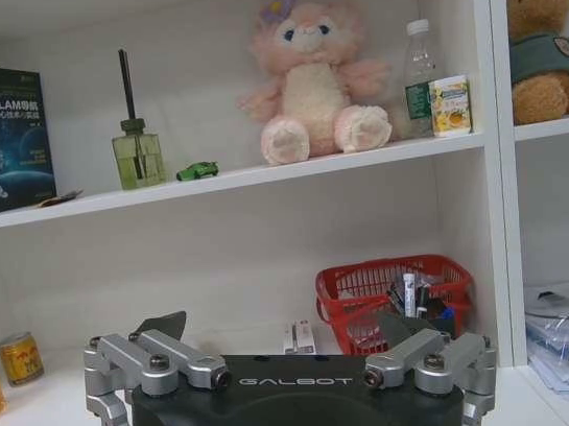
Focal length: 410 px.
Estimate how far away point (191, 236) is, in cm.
85.5
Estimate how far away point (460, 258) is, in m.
0.70
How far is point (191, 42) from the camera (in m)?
0.78
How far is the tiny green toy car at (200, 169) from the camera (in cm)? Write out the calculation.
Physical span ≈ 7.0 cm
Opposite edges: (177, 175), (218, 166)
Apparent span = √((218 − 177)² + (175 − 166)²) = 42 px
Distance = focal length × physical span / apparent span = 410 × 7.0 / 42 = 68.3 cm
